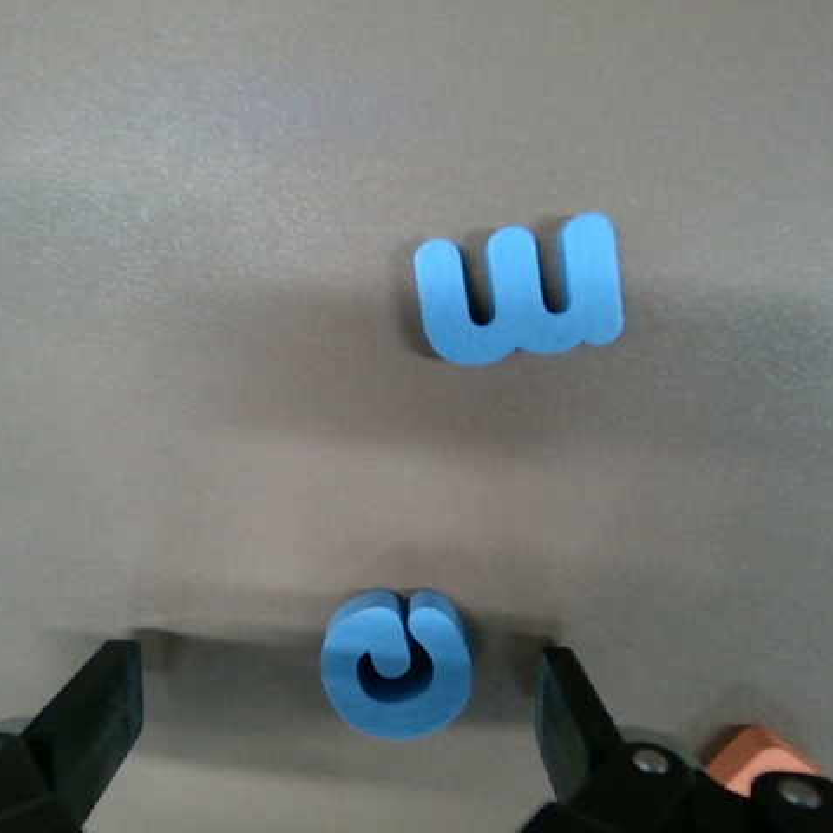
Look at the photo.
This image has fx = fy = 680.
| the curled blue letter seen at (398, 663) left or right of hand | right |
